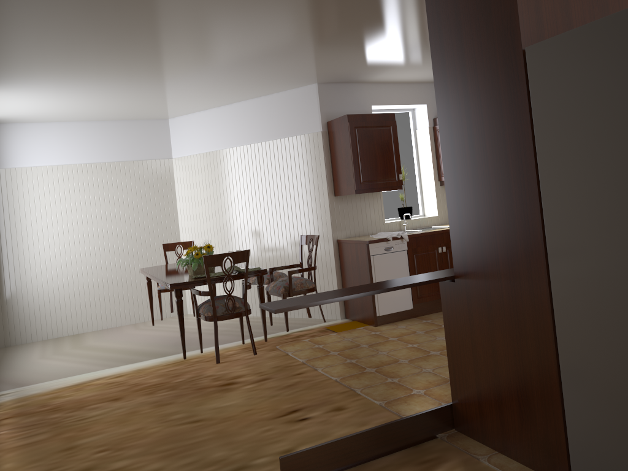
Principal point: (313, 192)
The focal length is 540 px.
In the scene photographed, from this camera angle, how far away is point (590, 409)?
202 cm

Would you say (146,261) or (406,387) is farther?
(146,261)

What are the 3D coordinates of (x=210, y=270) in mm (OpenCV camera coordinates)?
(-799, 608, 4190)

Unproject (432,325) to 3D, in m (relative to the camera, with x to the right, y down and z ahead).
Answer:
(1.08, 1.21, 4.92)

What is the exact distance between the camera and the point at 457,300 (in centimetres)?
265

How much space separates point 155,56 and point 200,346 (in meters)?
2.20

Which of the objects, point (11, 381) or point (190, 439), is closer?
point (190, 439)

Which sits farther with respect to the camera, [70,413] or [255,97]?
[255,97]

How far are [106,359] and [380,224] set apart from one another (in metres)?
3.00

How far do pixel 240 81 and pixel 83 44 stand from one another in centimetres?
174

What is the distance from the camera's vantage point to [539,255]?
7.12ft

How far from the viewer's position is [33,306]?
604 cm

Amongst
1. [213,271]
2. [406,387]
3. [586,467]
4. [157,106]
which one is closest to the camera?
[586,467]

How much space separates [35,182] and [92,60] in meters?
2.71

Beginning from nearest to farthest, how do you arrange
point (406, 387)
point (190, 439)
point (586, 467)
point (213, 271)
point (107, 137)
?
1. point (586, 467)
2. point (190, 439)
3. point (406, 387)
4. point (213, 271)
5. point (107, 137)

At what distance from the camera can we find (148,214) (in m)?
6.63

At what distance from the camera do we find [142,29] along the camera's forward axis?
11.5 ft

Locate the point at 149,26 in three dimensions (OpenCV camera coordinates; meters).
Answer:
(-1.05, -1.05, 3.45)

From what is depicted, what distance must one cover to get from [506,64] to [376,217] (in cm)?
367

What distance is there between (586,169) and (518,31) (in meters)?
0.62

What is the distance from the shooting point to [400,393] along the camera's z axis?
3.33 m

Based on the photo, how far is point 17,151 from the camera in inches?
239

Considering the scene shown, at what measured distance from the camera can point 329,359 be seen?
420cm
